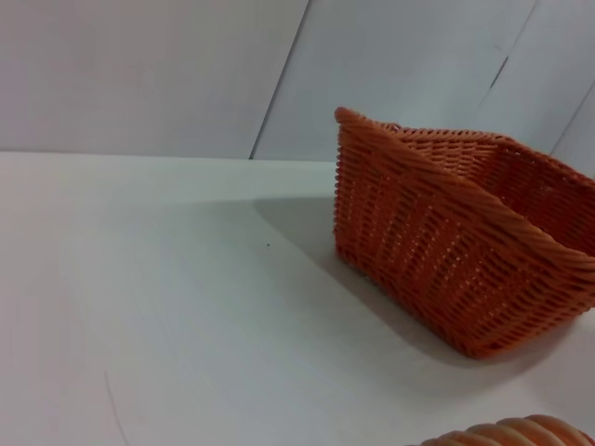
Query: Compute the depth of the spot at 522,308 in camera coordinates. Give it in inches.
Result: That's 12.7in.
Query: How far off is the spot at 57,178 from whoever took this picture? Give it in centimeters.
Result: Estimated at 38.6cm.
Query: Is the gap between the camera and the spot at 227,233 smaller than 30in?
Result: Yep
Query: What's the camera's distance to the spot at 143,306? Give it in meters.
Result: It's about 0.298m away.
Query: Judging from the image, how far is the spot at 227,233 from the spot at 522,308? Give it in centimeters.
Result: They're about 20.0cm apart.
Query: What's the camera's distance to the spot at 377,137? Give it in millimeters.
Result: Close to 365mm.
